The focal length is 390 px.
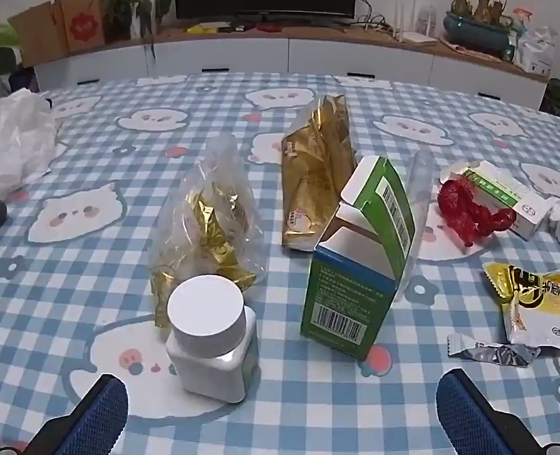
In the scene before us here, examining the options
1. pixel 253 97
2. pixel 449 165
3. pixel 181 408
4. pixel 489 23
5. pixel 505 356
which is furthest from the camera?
pixel 489 23

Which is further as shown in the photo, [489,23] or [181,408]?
[489,23]

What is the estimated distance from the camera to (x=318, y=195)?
330 millimetres

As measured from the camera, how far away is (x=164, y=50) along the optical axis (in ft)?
4.522

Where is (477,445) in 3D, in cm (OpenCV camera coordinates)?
(4.7, 5.0, 7.1)

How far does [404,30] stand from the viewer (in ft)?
4.862

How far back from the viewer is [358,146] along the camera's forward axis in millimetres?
431

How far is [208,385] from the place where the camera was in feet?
0.635

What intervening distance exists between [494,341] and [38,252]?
0.381m

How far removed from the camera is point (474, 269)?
0.952 ft

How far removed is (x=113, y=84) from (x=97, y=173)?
0.316 meters

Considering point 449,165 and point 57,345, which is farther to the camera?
point 449,165

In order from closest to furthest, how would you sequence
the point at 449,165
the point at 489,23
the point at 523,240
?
the point at 523,240 → the point at 449,165 → the point at 489,23

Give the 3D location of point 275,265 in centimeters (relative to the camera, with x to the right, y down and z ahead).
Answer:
(-0.3, 2.8, 28.9)

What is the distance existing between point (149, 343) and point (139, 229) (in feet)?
0.387

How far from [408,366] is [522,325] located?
0.311ft

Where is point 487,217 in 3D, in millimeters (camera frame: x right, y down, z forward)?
(179, -13, 301)

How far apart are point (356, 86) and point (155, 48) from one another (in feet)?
3.636

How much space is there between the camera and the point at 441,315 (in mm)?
255

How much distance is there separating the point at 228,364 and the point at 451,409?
0.115 metres

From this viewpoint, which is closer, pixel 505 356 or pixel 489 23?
pixel 505 356

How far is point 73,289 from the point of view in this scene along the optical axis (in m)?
0.267

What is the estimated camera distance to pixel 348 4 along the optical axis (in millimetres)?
1378
